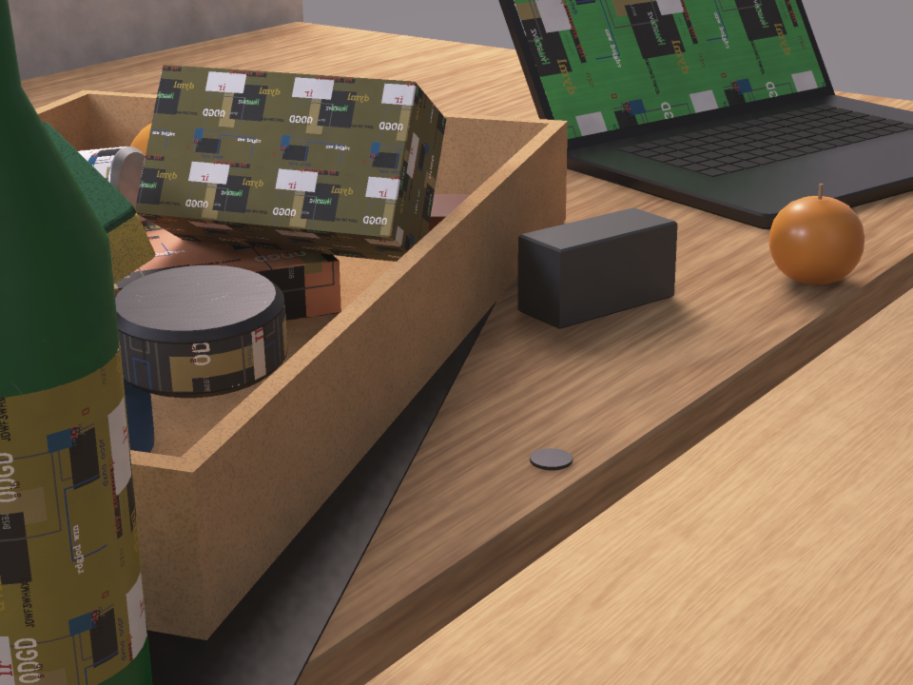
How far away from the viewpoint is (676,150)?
1294 millimetres

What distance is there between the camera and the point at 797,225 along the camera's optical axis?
38.80 inches

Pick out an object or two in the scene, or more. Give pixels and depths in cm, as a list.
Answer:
- laptop [707, 104]: 139.5 cm
- block [596, 266]: 94.3 cm

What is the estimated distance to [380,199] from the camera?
2.890 ft

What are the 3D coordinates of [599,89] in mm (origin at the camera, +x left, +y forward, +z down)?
(-124, 1332, -219)

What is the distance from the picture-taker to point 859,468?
9.296ft

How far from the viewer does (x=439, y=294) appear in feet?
2.85

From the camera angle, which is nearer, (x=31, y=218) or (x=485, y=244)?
(x=31, y=218)

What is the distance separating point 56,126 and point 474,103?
0.48 metres

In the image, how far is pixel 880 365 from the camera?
3292 millimetres

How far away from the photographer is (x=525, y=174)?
3.351 feet

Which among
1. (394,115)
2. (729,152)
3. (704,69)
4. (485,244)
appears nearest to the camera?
(394,115)

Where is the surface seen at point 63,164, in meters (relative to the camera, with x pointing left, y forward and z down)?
(0.124, 0.483, -0.056)

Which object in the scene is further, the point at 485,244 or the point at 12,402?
the point at 485,244

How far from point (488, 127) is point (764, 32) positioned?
1.458 feet

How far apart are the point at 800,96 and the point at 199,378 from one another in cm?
90.9

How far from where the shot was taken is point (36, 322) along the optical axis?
1.530 ft

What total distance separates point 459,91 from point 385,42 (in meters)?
0.29
